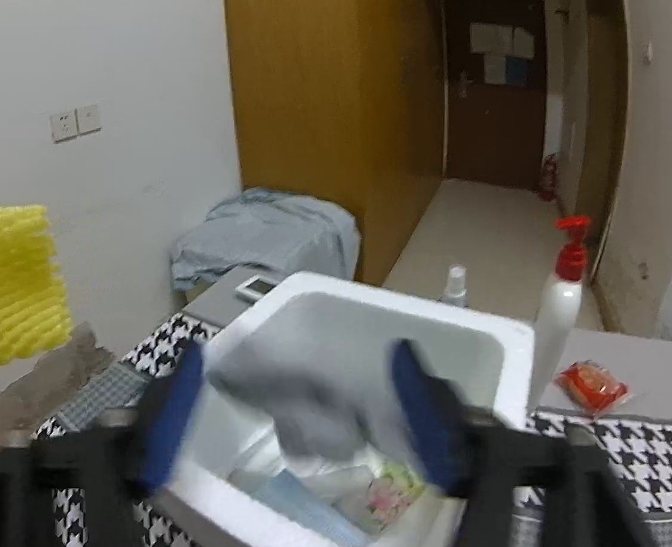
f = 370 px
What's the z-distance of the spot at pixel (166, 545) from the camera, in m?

It's about 0.199m away.

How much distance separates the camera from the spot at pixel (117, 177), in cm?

The spot at pixel (117, 177) sits about 94.0cm away.

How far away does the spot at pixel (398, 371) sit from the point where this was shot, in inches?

I'd estimate 4.2in.

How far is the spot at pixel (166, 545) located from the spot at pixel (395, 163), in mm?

Estimated: 1715mm.

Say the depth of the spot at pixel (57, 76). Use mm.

It's roughly 656mm from the lens.

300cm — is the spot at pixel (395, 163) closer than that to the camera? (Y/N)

Y

